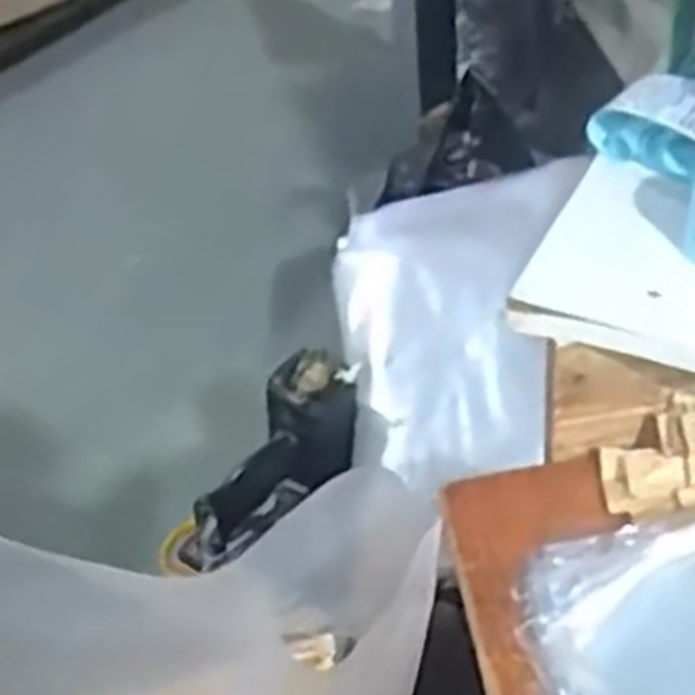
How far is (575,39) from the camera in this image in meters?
1.719

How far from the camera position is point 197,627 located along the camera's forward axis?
0.563 m

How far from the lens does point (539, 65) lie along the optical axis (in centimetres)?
176.0

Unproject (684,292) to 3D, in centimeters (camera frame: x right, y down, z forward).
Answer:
(19.3, -3.2, 62.4)

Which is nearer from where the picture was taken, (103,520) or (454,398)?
(454,398)

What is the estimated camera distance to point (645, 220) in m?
0.654

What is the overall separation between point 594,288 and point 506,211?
49.2 cm

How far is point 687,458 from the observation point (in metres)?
0.655

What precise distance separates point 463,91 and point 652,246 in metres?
0.922

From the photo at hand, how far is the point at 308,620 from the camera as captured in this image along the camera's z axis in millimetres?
545

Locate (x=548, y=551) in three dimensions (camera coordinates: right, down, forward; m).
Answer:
(0.120, 0.121, 0.642)

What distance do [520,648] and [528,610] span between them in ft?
0.077

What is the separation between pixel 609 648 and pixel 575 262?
22.2cm

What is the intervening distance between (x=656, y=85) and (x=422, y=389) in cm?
39.1

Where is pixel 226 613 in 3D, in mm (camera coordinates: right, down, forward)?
(-61, 134, 553)

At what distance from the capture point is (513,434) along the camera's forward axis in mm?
951

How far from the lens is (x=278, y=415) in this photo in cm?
99.2

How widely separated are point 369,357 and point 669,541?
487 millimetres

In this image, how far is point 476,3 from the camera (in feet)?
6.025
